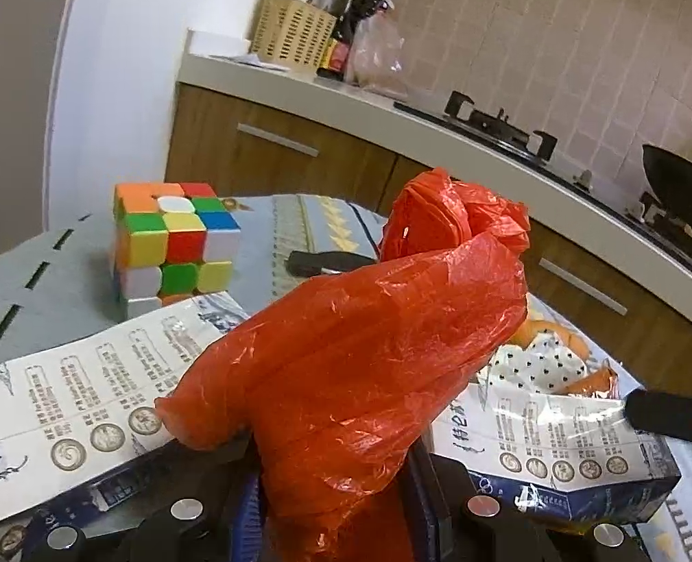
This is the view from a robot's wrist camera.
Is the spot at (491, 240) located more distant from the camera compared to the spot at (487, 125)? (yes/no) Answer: no
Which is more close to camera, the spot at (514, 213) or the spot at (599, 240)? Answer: the spot at (514, 213)
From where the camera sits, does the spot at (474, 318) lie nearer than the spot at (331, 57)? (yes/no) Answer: yes
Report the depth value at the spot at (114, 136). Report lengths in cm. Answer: 55.2 cm
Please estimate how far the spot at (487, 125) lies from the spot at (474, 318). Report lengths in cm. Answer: 72.5 cm
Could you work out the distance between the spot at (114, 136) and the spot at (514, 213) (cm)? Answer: 63.1 cm
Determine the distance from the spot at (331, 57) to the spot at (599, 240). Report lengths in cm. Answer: 68.6 cm
